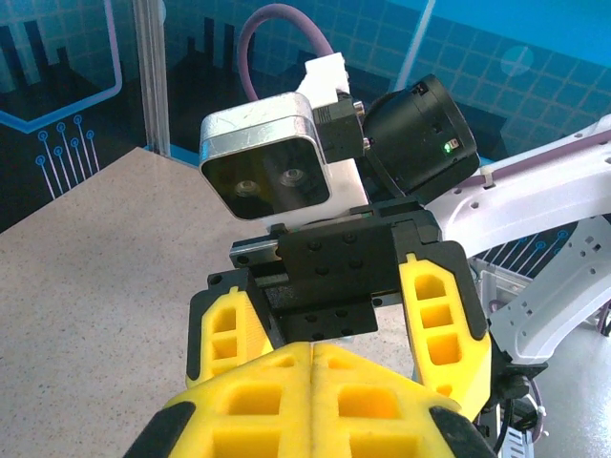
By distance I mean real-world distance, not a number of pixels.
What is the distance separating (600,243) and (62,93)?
793 mm

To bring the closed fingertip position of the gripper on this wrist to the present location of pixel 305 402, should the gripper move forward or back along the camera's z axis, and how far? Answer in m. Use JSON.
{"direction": "back", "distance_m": 0.029}

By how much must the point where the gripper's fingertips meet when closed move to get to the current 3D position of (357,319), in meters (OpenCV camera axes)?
(0.025, 0.011, 0.094)

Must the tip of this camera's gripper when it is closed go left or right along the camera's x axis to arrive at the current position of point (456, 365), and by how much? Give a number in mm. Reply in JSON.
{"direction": "right", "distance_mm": 47}

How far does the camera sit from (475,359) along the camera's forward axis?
0.387 feet

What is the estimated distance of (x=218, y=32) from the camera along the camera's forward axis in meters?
0.699

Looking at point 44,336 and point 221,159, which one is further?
point 44,336

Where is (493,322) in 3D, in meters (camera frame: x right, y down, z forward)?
(0.246, 0.124, 0.484)

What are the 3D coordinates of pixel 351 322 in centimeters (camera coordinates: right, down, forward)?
(2.4, 4.8, 18.9)

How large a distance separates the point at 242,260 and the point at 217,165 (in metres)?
0.075

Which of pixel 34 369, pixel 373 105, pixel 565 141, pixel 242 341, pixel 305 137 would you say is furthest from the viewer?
pixel 34 369

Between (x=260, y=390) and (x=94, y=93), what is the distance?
78.0 centimetres

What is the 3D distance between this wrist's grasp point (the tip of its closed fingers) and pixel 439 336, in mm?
54

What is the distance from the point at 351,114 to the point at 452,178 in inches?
5.24

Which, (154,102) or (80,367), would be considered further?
(154,102)

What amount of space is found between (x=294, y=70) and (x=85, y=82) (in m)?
0.377

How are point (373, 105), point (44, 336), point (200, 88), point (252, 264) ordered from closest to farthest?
point (252, 264), point (373, 105), point (44, 336), point (200, 88)

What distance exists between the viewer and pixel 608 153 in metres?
0.257

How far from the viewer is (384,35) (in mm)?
602

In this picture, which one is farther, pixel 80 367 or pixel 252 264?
pixel 80 367

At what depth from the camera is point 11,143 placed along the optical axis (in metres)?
0.575

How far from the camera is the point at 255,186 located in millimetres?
128

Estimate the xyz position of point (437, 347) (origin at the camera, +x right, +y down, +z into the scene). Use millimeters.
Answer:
(45, 40, 125)

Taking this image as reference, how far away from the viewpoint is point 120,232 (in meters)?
0.660

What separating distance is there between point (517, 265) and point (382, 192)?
66.3cm

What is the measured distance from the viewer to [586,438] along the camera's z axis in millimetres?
542

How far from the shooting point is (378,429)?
57 mm
